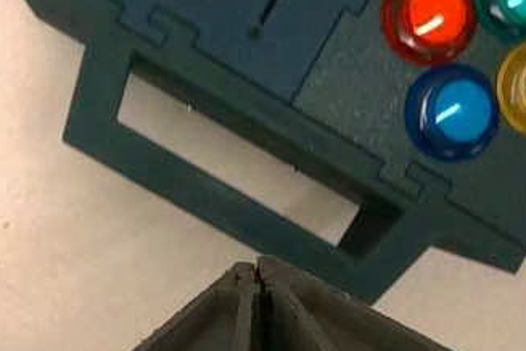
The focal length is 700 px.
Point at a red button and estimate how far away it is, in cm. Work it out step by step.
Position in the image: (427, 4)
Edges: (383, 24), (473, 9)
Apparent span = √((473 − 383)² + (24 − 9)²) = 91 px
Real span ≈ 3.0 cm
Depth = focal length × real span / apparent span = 700 × 3.0 / 91 = 23.1 cm
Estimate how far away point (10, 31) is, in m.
0.302
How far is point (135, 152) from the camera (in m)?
0.227
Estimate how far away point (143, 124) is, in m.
0.312
